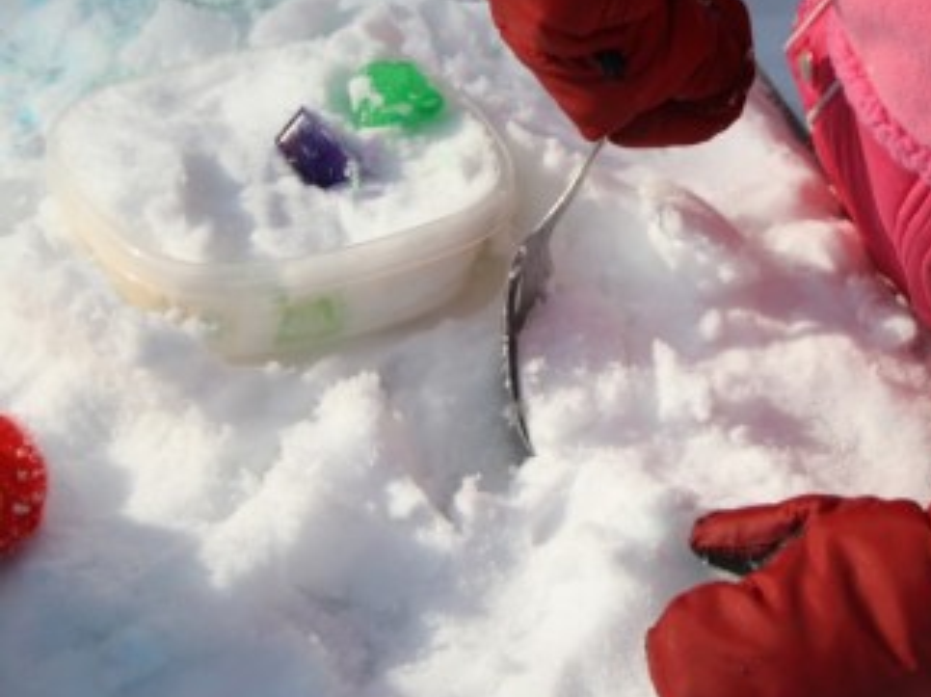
Compute the norm of the vector from the metal spoon at <533, 287> to the plastic container at <267, 221>. Report lengths in mm.
113mm
Compute the norm of the vector from point <426, 21> to the green ice cube at <394, 96>. Report lengths in mm.
103mm
Compute the norm of the vector from point <400, 397> to point <374, 270>. Report lengths in mm.
53mm
